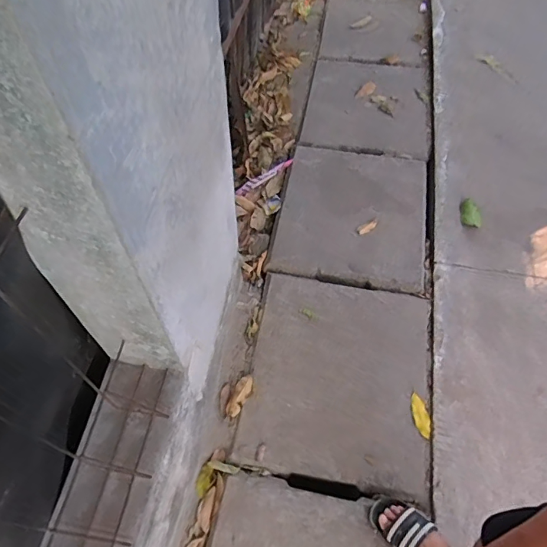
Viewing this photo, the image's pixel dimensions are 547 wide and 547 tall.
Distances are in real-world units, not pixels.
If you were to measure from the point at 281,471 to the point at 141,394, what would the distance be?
0.520 m

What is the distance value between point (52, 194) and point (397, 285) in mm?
1186

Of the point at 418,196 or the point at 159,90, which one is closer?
the point at 159,90

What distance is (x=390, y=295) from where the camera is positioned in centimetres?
144.1

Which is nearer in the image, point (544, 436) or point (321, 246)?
point (544, 436)

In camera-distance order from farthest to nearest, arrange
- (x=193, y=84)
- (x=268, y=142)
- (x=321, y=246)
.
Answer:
1. (x=268, y=142)
2. (x=321, y=246)
3. (x=193, y=84)

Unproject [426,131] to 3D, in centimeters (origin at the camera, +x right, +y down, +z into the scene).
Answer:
(61.4, -56.9, 183.3)

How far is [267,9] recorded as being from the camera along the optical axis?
7.457ft

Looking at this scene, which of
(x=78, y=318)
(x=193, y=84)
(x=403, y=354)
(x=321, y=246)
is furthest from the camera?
(x=321, y=246)

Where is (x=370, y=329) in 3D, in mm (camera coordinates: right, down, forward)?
(296, 170, 1391)

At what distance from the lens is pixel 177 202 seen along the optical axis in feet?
2.223

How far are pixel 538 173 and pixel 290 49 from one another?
1.256 m

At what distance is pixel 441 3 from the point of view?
2277 mm

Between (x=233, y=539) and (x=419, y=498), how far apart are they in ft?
1.534

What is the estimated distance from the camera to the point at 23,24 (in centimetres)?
30.9

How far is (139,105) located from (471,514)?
117.6 centimetres

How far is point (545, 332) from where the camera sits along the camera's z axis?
137.3 cm

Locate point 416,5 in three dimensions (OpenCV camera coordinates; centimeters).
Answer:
(74.2, -139.0, 237.0)

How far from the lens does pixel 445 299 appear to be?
1435mm

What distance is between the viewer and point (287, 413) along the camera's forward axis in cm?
125.6

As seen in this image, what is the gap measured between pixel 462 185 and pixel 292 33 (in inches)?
47.70

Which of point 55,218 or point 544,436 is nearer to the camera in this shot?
point 55,218

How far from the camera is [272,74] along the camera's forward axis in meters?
2.096
